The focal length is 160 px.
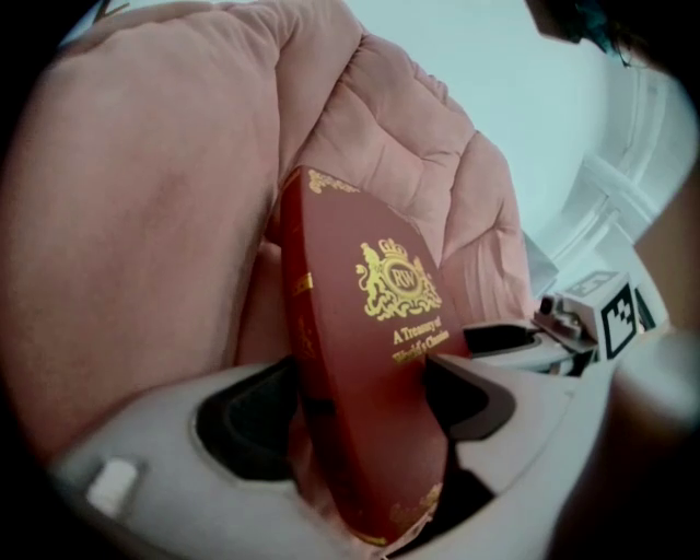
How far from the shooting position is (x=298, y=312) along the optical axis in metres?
0.10

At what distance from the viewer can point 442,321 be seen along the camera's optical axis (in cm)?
14.1

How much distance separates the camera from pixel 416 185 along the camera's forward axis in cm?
34.9

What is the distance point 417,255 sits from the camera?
15.6cm

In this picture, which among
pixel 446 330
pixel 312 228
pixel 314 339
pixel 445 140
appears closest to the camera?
pixel 314 339

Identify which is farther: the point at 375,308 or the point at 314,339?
the point at 375,308

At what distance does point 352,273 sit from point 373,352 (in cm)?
5.2

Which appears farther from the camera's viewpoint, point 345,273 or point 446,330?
point 446,330

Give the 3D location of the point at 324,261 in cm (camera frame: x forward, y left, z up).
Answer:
(10.2, 2.1, 1.1)

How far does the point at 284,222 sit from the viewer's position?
4.37 inches

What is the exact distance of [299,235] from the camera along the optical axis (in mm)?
103

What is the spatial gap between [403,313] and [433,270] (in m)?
0.07

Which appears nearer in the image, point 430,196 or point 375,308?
point 375,308

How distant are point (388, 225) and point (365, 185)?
0.23 metres

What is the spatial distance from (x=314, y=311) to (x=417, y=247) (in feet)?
0.41

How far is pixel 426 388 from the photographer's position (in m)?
0.10

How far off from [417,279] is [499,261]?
0.34m

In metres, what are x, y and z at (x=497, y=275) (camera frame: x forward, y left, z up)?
(0.313, -0.321, 0.011)

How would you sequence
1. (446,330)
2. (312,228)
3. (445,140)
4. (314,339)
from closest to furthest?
(314,339)
(312,228)
(446,330)
(445,140)

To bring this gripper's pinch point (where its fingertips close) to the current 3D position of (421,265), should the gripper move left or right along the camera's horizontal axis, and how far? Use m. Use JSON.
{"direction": "right", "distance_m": 0.055}

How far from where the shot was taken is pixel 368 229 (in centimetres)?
13.2

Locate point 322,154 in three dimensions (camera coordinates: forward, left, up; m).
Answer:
(0.242, 0.061, 0.218)

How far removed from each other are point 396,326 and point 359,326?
0.03 m

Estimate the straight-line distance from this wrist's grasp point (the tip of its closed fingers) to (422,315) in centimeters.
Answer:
5.5

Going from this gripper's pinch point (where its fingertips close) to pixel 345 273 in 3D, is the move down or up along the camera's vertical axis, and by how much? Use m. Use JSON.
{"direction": "up", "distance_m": 0.057}

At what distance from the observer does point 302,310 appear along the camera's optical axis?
0.308 ft

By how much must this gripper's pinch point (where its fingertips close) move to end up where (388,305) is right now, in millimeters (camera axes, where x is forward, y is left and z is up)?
(5, -14, 35)
